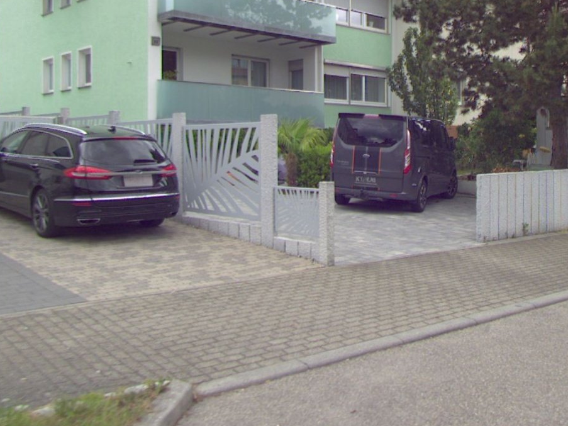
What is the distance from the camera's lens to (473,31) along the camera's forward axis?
1410 centimetres

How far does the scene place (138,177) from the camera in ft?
28.8

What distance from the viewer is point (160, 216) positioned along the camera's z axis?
376 inches

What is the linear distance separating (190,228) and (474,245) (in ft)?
14.3

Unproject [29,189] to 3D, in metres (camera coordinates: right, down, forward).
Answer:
(-3.64, -0.34, 9.30)

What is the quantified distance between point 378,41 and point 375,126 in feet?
29.3

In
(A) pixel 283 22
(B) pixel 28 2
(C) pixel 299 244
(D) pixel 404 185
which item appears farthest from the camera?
(B) pixel 28 2

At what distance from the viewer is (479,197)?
9861mm

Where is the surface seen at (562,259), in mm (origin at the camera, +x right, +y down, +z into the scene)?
(3870, 629, 8507)

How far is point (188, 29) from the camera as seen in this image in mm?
18049

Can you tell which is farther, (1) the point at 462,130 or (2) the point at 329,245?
(1) the point at 462,130

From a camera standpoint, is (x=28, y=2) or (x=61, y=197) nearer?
(x=61, y=197)

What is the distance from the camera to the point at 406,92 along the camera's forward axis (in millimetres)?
21304

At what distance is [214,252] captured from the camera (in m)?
8.32

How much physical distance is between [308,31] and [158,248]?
41.3ft

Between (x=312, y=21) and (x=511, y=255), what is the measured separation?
1260 centimetres

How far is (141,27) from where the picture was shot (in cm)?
1693

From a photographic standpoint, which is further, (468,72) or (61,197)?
(468,72)

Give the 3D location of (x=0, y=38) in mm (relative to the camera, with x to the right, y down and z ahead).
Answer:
(-11383, -6803, 25547)

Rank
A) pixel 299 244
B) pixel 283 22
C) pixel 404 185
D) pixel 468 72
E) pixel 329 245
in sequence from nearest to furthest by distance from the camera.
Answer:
pixel 299 244 → pixel 329 245 → pixel 404 185 → pixel 468 72 → pixel 283 22

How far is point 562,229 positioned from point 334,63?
12.0 m

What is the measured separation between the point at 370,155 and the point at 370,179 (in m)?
0.45

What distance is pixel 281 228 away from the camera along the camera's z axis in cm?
1044
